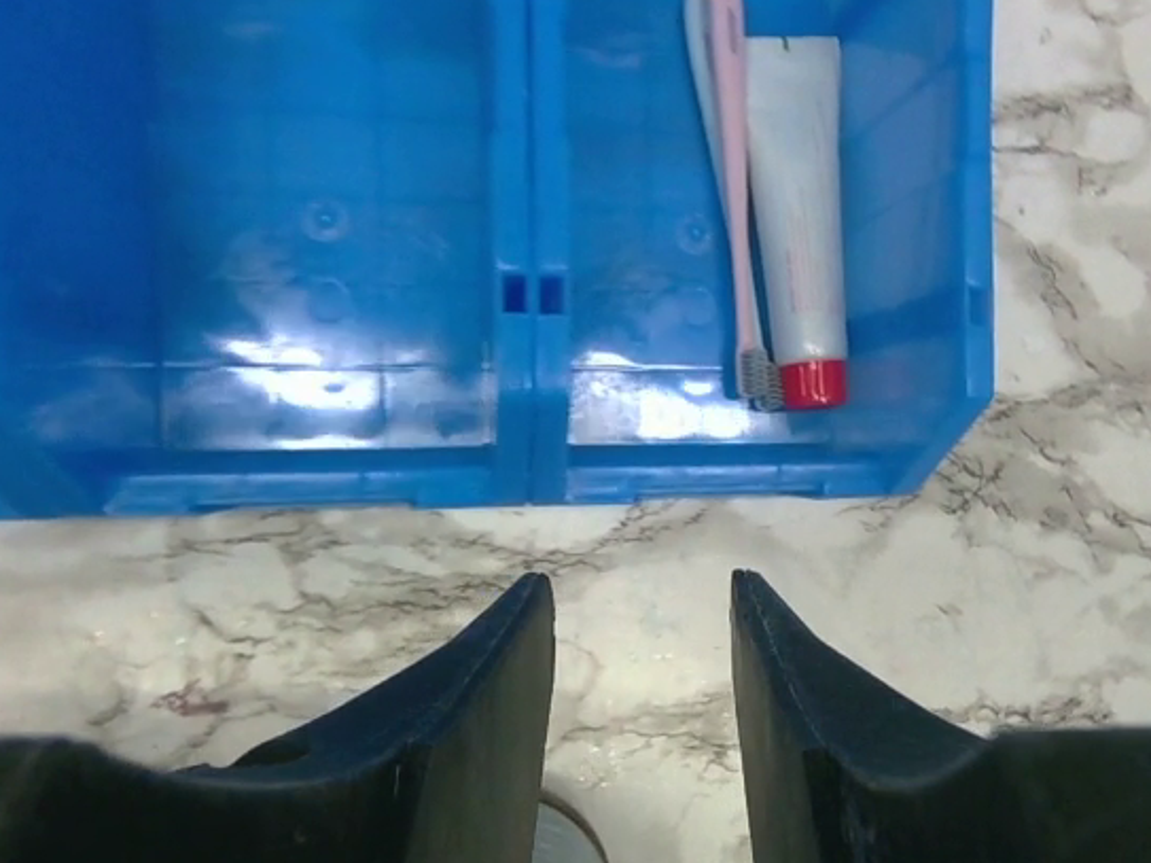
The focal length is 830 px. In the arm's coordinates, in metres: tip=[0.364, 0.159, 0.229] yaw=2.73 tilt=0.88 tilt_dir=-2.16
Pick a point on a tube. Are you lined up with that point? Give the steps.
Tube: at (791, 73)
Spot straight below the gripper: (559, 525)
Offset right in the picture: about 0.101 m
Offset up in the picture: about 0.196 m
Picture right, in the arm's axes = (cos(yaw), sin(yaw)) = (cos(2.73), sin(2.73)) = (-0.916, 0.400)
Picture up, in the arm's axes = (-sin(yaw), cos(yaw)) = (-0.400, -0.916)
Move = offset right * picture right + offset up * picture up = 0.101 * (-0.916, 0.400) + 0.196 * (-0.400, -0.916) = (-0.171, -0.139) m
Goal = tip + move = (0.364, 0.159) + (-0.171, -0.139) = (0.193, 0.020) m
Distance to move = sqrt((-0.171)^2 + (-0.139)^2) = 0.220 m
Lined up (within 0.02 m)? 0.220 >= 0.02, so no
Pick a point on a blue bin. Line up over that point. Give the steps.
Blue bin: at (350, 234)
Spot straight below the gripper: (559, 525)
Offset right in the picture: about -0.084 m
Offset up in the picture: about 0.119 m
Picture right, in the arm's axes = (cos(yaw), sin(yaw)) = (cos(2.73), sin(2.73)) = (-0.916, 0.400)
Picture up, in the arm's axes = (-sin(yaw), cos(yaw)) = (-0.400, -0.916)
Move = offset right * picture right + offset up * picture up = -0.084 * (-0.916, 0.400) + 0.119 * (-0.400, -0.916) = (0.029, -0.143) m
Goal = tip + move = (0.364, 0.159) + (0.029, -0.143) = (0.393, 0.016) m
Distance to move = sqrt(0.029^2 + (-0.143)^2) = 0.146 m
Lined up to begin with (within 0.02 m)? 0.146 >= 0.02, so no
